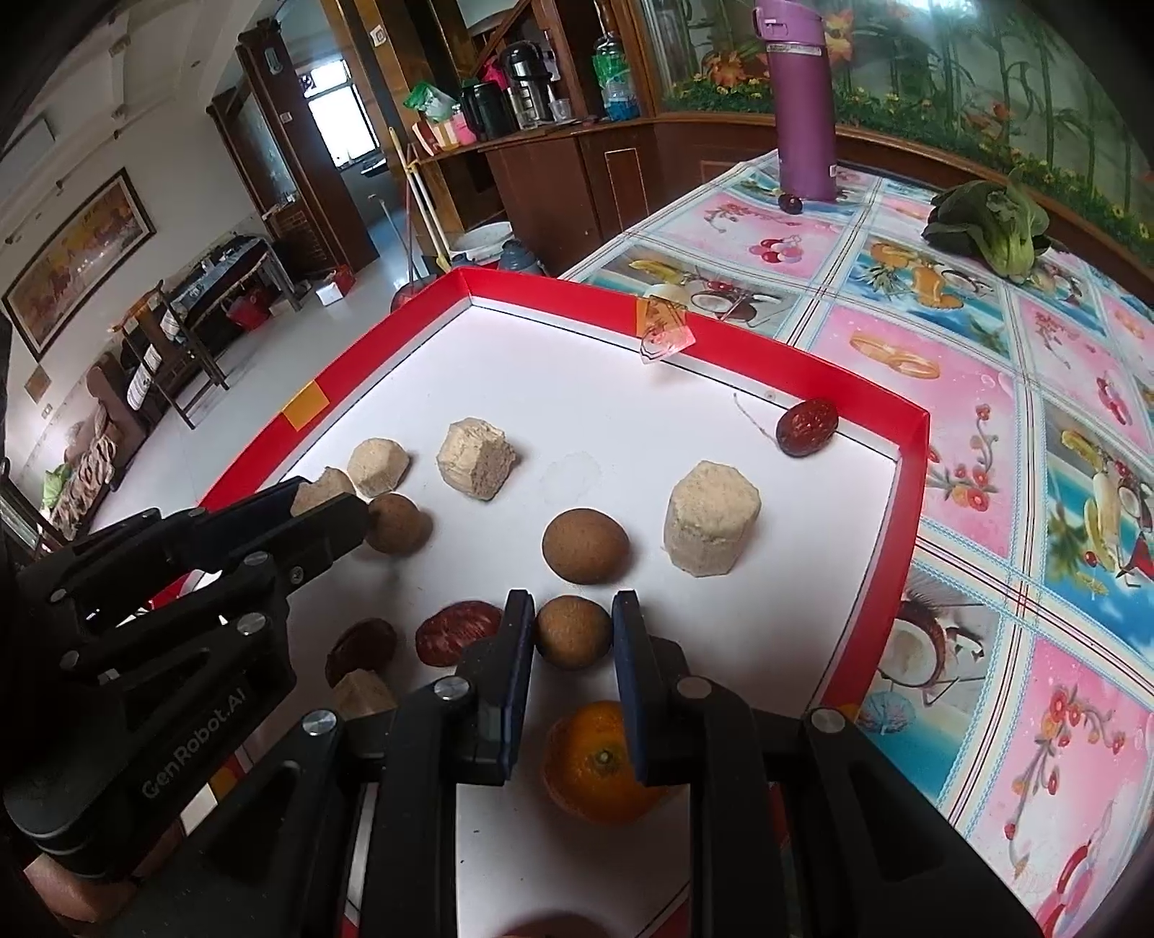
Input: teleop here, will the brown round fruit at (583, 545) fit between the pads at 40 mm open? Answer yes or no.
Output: Yes.
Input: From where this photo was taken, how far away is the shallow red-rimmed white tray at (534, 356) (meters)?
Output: About 0.22 m.
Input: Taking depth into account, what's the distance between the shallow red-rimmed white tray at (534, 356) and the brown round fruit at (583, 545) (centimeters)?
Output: About 12 cm.
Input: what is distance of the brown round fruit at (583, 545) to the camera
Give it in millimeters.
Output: About 128 mm.
